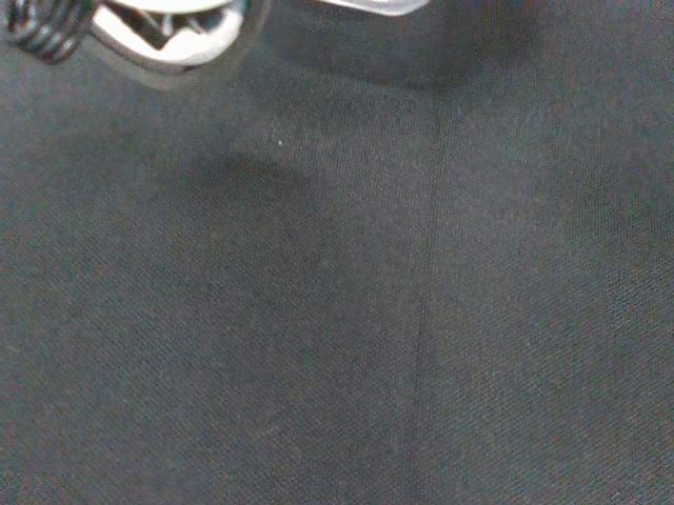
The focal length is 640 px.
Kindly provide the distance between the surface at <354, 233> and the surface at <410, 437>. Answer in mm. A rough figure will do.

~44 millimetres

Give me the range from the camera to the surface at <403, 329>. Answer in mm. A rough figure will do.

~134 millimetres

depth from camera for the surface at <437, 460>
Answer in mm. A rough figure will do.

~125 millimetres

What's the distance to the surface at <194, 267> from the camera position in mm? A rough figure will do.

~134 millimetres

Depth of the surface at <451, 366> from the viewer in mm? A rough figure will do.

~132 millimetres

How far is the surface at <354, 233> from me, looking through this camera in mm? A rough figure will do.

~140 millimetres

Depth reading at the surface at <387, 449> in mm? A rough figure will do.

~125 millimetres

